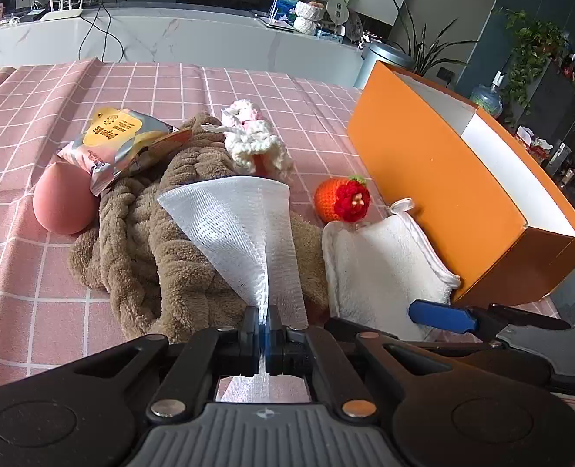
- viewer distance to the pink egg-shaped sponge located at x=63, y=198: 180 millimeters
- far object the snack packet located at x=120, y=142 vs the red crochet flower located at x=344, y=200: the red crochet flower
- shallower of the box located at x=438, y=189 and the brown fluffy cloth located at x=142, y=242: the brown fluffy cloth
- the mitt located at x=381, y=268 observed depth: 245 millimeters
